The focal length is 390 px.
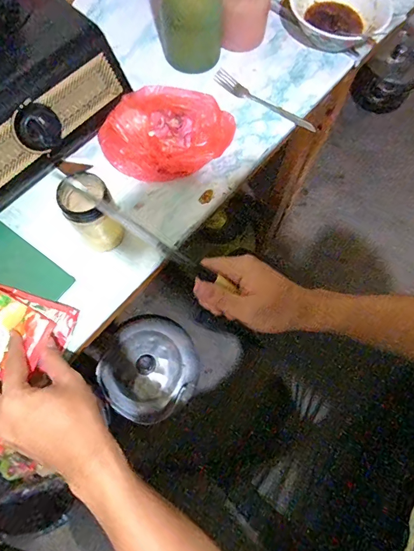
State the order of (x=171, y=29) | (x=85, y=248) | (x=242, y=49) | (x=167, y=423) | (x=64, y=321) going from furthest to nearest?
(x=167, y=423) → (x=242, y=49) → (x=171, y=29) → (x=85, y=248) → (x=64, y=321)

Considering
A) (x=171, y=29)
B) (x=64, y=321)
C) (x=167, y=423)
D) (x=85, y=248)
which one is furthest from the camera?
(x=167, y=423)

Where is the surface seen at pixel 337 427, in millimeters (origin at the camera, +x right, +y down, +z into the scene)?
(172, 198, 504)

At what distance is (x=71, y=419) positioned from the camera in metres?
0.36

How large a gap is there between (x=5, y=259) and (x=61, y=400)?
0.31 m

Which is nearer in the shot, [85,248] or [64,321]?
[64,321]

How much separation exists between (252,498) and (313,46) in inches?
27.08

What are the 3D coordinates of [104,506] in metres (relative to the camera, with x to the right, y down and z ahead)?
(-0.087, 0.196, 0.338)

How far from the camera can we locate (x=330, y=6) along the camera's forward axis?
0.63 m

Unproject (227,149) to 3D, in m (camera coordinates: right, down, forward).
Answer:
(0.030, -0.179, 0.540)

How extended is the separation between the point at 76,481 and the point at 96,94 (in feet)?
1.46

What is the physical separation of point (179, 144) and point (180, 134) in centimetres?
1.9

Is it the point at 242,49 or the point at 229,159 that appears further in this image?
the point at 242,49

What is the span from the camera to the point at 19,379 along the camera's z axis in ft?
1.23

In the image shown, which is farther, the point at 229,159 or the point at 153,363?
the point at 153,363

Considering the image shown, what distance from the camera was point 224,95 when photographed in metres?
0.59

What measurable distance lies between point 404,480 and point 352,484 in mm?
59

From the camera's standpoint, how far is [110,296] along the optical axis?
1.597 ft

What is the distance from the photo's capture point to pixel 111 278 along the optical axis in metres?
0.49

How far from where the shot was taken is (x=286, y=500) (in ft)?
1.59

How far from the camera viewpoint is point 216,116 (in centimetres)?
53.2

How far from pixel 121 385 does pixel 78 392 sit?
64.6cm

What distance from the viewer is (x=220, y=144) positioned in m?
0.53
